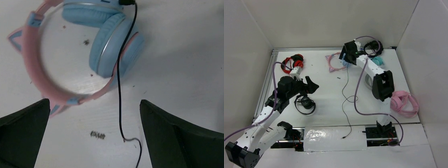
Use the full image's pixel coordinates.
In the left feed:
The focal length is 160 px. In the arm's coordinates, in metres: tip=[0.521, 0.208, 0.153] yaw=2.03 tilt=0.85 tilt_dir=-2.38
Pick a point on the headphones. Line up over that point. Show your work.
Headphones: pixel (106, 46)
Where the gripper would land: (120, 89)
Error right in the picture ≈ 0.001 m
Error up in the picture ≈ 0.060 m
Picture right, in the arm's axes = (cos(yaw), sin(yaw)) = (cos(2.03), sin(2.03)) = (-0.443, 0.896)
Picture up, in the arm's axes = (-sin(yaw), cos(yaw)) = (-0.896, -0.443)
Move = error right * picture right + error up * picture up = 0.001 * (-0.443, 0.896) + 0.060 * (-0.896, -0.443) = (-0.054, -0.026) m
Goal = tip + move = (0.521, 0.208) + (-0.054, -0.026) = (0.467, 0.182) m
Length of the move = sqrt((-0.054)^2 + (-0.026)^2) = 0.060 m
Lined up to begin with (within 0.02 m)? 0.060 >= 0.02, so no
